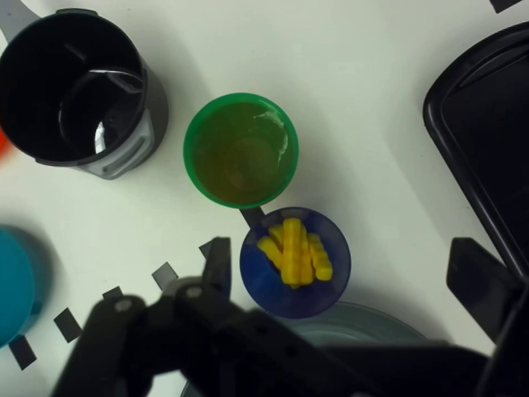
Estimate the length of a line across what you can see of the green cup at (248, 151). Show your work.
Physical size ≈ 7.8 cm
Endpoints: (183, 151), (298, 151)
Size in the image = 298 - 183 = 115 px
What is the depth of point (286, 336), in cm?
9.0
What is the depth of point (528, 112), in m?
0.341
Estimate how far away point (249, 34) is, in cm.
36.3
